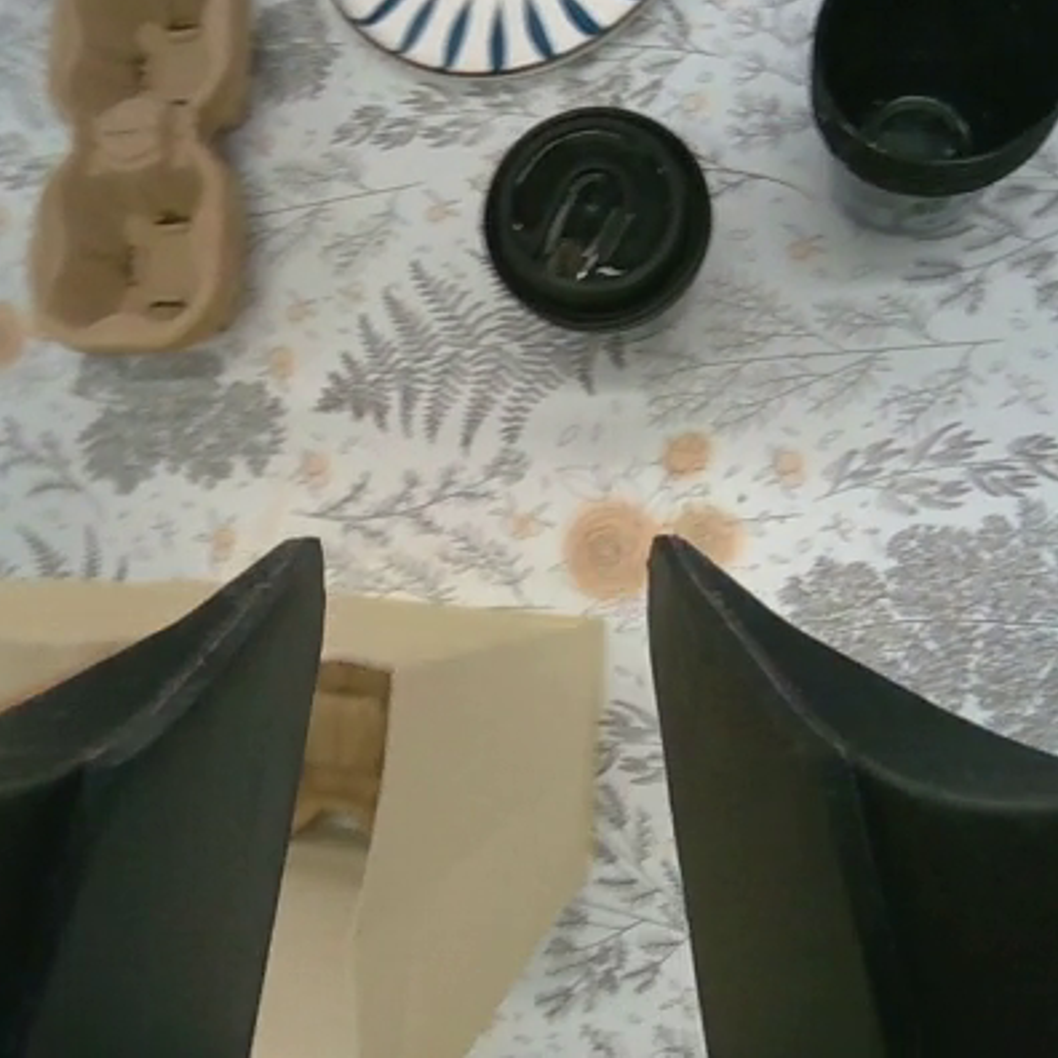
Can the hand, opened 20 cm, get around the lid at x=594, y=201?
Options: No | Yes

Yes

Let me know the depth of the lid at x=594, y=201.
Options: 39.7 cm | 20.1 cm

39.7 cm

